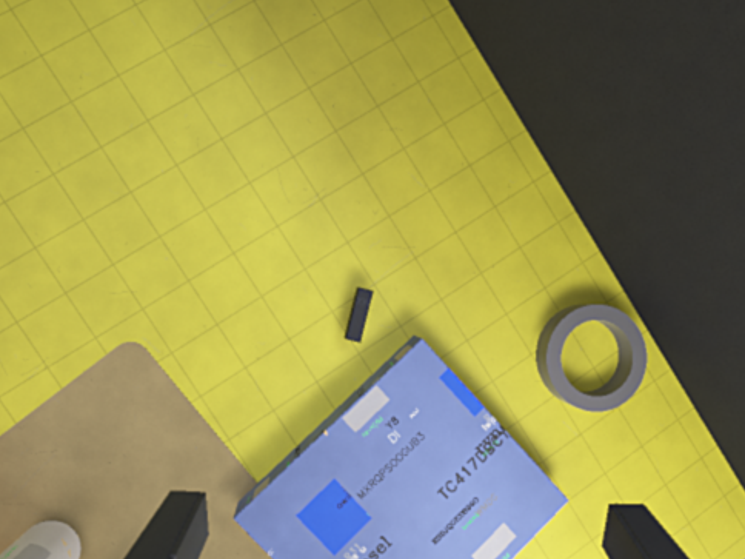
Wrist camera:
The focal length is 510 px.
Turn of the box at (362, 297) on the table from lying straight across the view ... 76 degrees
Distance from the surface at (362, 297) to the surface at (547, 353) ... 19.0 centimetres
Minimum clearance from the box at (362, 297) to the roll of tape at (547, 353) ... 18.0 centimetres
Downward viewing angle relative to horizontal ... 82 degrees
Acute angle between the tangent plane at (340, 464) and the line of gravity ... 90 degrees
